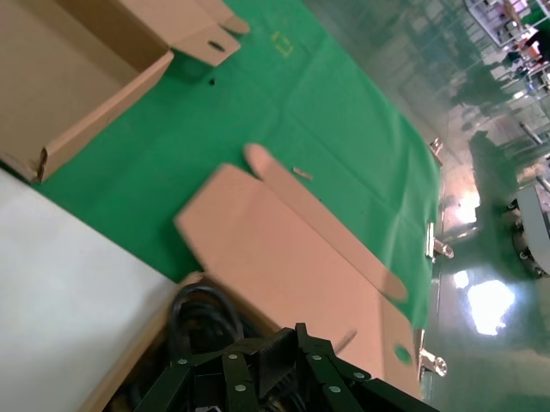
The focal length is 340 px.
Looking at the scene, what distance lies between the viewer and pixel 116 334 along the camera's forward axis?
270 mm

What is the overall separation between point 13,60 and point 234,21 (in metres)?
0.306

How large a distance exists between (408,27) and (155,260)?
4.104m

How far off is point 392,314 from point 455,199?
8.246ft

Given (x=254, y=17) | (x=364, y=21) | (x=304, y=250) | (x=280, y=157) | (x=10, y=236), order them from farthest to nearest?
1. (x=364, y=21)
2. (x=254, y=17)
3. (x=280, y=157)
4. (x=304, y=250)
5. (x=10, y=236)

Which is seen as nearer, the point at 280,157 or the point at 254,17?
the point at 280,157

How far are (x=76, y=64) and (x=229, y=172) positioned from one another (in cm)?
18.8

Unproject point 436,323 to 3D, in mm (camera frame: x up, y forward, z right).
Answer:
(-653, 1896, 908)

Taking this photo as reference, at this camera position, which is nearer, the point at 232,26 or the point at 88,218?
the point at 88,218

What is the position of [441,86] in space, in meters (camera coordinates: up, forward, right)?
(1.277, 3.494, 1.720)

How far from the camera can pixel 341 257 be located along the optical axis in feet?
1.506

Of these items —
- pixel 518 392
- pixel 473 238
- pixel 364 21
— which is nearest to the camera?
pixel 518 392

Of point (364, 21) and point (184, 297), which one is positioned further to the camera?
point (364, 21)

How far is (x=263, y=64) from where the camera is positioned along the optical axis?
51.6 cm

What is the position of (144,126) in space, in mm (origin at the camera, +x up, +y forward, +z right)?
(87, 358, -141)

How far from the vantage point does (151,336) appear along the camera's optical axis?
10.99 inches

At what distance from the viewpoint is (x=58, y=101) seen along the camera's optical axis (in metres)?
0.311

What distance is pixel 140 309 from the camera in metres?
0.286

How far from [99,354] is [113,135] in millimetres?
203

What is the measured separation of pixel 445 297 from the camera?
205.0 cm

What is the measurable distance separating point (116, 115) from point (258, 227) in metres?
0.189

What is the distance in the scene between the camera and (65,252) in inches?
10.54

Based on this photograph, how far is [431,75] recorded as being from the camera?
3442mm
